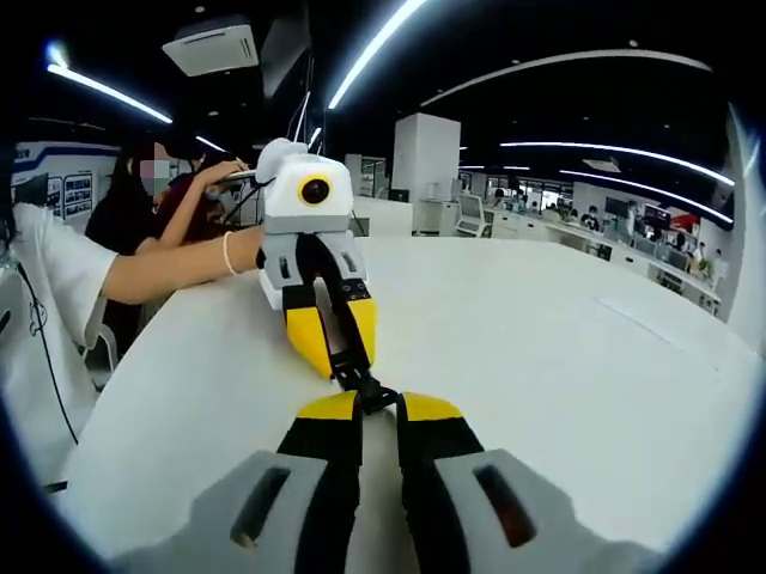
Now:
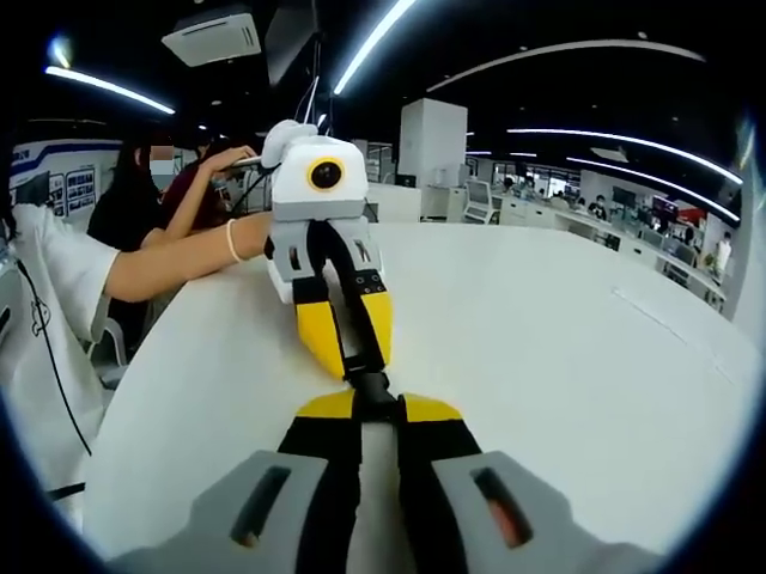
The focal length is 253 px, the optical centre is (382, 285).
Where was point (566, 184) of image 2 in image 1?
[559, 197]
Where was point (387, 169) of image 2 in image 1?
[380, 183]
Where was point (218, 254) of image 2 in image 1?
[212, 264]
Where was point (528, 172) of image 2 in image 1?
[521, 186]
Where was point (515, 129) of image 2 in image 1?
[508, 143]
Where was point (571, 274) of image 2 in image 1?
[558, 283]
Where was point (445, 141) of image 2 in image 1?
[438, 155]
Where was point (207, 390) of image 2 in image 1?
[199, 389]
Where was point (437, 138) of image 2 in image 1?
[430, 152]
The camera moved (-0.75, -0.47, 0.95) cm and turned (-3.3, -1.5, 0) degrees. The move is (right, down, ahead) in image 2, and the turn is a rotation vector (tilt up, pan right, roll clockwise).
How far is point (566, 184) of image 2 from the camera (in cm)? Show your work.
Match in image 1: (559, 197)
Lens distortion: too large to triangulate
Depth ≈ 422.5 cm
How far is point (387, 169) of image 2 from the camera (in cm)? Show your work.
Match in image 1: (380, 183)
Lens distortion: too large to triangulate
Depth ≈ 533.2 cm
